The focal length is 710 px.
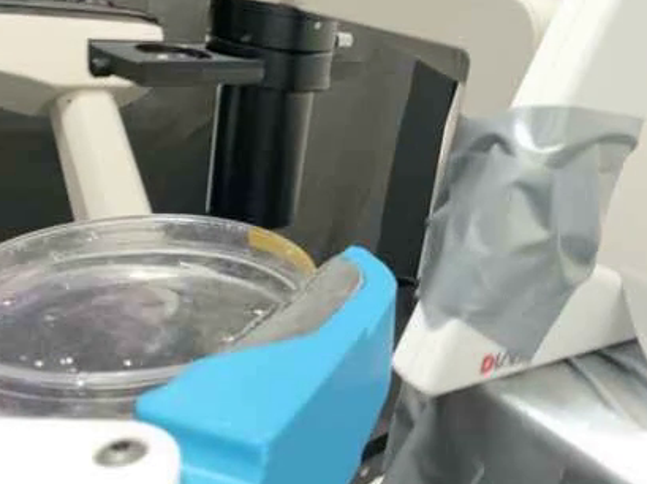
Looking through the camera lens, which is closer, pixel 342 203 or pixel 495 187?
pixel 495 187

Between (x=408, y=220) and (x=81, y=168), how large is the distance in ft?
2.377

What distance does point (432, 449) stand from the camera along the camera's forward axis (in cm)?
23.7

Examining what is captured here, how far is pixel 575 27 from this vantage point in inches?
7.44

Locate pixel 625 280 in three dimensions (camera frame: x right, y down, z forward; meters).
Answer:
(0.105, 0.013, 0.248)

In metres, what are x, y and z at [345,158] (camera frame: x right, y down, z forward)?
(0.031, -0.117, 0.999)

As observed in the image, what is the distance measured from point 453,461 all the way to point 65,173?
32.7 centimetres

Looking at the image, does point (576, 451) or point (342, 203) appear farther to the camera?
point (342, 203)

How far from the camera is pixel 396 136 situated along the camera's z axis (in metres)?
1.048

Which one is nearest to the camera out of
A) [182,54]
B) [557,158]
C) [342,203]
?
[557,158]

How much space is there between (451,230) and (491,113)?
0.123 feet

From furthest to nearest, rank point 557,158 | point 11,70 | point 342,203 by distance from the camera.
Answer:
point 342,203
point 11,70
point 557,158

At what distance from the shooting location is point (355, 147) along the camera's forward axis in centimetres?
100.0

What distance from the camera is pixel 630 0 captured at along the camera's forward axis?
0.185 meters

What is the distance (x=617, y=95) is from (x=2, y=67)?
0.373 metres

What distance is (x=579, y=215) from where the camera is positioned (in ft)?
0.675

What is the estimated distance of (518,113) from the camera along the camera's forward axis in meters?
0.198

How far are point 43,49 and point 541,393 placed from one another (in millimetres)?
369

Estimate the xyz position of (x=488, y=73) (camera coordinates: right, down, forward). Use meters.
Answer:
(0.050, -0.051, 0.212)

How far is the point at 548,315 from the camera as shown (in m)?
0.223

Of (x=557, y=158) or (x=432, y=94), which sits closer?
(x=557, y=158)

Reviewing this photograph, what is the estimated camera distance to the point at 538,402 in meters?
0.213

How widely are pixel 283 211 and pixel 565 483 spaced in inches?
6.81
